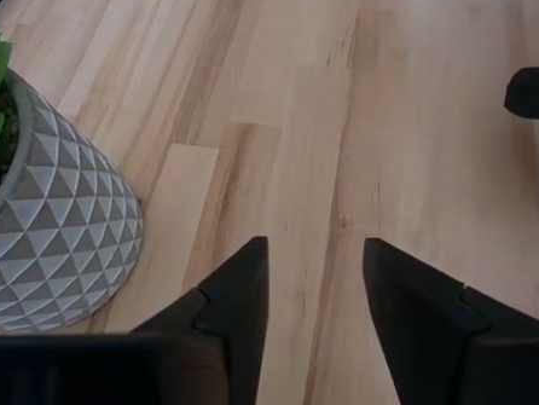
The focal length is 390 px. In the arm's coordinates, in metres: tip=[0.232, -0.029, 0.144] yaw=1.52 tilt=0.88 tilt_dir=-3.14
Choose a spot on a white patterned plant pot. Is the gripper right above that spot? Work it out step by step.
White patterned plant pot: pixel (38, 264)
Spot straight below the gripper: (315, 346)
Error right in the image ≈ -0.136 m
Error up in the image ≈ 0.027 m
Image right, in the arm's axes = (cos(yaw), sin(yaw)) = (cos(1.52), sin(1.52)) = (0.051, 0.999)
Image up, in the arm's axes = (-sin(yaw), cos(yaw)) = (-0.999, 0.051)
Move = error right · image right + error up · image up = -0.136 · (0.051, 0.999) + 0.027 · (-0.999, 0.051) = (-0.034, -0.134) m
Target = tip + move = (0.232, -0.029) + (-0.034, -0.134) = (0.198, -0.163) m
Length of the move = √((-0.034)² + (-0.134)²) = 0.138 m
Lined up (within 0.02 m)? 0.138 ≥ 0.02, so no
